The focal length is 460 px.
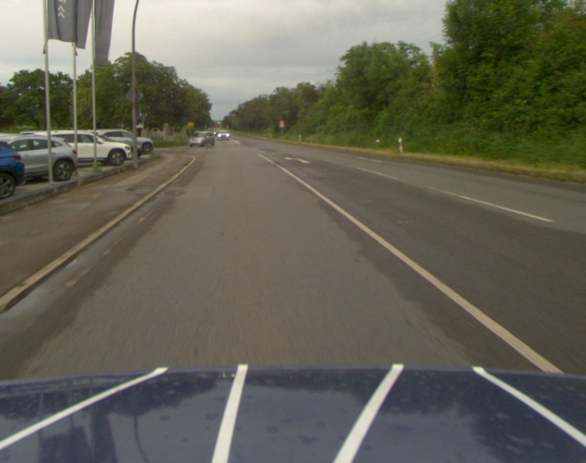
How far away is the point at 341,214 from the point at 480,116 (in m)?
17.2

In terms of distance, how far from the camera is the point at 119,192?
12.3m

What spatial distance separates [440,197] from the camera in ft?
33.7

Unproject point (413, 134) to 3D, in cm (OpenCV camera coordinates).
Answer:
(754, -625, 2966)

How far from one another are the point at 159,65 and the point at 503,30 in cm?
3387

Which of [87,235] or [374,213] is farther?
[374,213]

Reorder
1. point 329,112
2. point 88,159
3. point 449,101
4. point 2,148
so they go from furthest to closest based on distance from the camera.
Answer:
point 329,112 → point 449,101 → point 88,159 → point 2,148

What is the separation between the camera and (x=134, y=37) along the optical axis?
676 inches

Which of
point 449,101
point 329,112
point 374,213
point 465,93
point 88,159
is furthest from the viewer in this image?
point 329,112

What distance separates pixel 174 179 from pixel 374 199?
26.1 ft

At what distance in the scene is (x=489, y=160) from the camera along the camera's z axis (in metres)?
19.0

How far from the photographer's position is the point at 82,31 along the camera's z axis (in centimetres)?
1607

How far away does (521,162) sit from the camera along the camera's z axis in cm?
1720

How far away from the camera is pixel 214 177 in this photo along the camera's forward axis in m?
16.4

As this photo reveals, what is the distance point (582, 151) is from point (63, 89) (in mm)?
66692

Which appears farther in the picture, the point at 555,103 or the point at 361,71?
the point at 361,71

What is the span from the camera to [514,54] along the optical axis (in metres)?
22.2

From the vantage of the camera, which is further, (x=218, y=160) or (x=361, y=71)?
(x=361, y=71)

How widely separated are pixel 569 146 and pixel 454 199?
7.78 metres

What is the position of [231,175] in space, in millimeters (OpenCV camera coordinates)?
(-2357, -2061, 16743)

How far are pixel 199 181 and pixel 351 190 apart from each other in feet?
19.5

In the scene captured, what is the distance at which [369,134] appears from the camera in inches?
1428

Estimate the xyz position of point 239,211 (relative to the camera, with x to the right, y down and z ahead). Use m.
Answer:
(-1.15, -0.42, 9.46)
